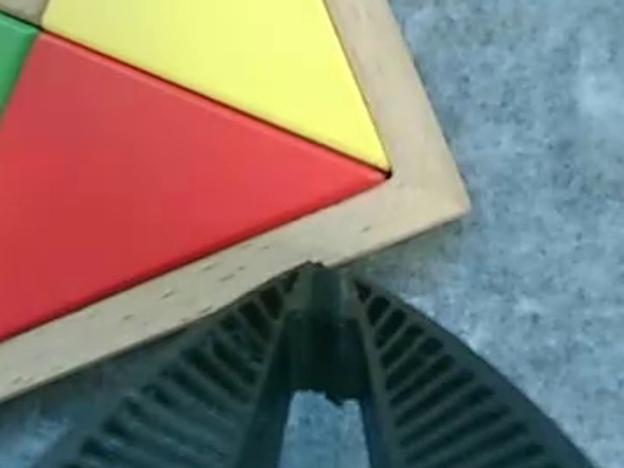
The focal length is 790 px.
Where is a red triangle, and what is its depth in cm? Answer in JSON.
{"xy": [114, 179], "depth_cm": 13.7}
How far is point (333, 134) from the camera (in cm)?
13.2
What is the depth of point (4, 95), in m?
0.141
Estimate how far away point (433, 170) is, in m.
0.131
